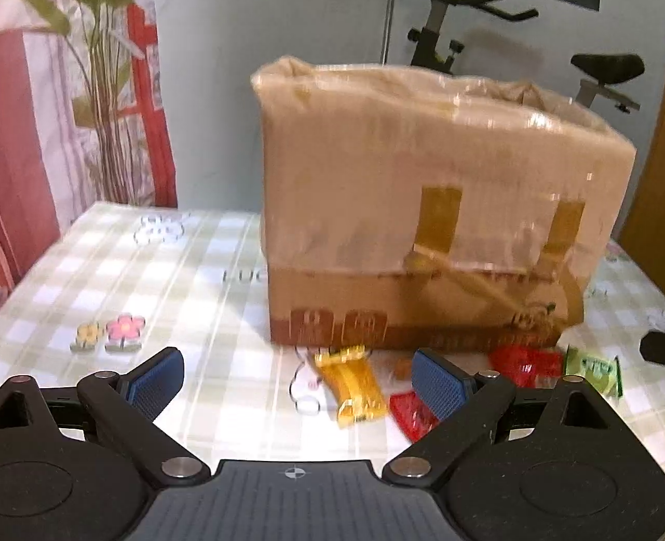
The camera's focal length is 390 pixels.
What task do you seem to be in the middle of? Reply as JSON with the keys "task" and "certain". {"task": "picking up small wrapped packets, perhaps to put them in the box", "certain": false}
how far is the tablecloth near (148, 284) from the spot at pixel (602, 275) in real life
I need it in centimetres. No need to be exact. 60
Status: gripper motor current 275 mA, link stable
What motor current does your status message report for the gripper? 275 mA
what is distance of the cardboard box near (433, 221) to the camera
I need it in centimetres. No need to be exact. 25
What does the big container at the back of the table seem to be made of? It seems to be made of brown cardboard, with tape stuck on it.
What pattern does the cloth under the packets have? It has a pale checked pattern with small cartoon flowers and animals printed on it.
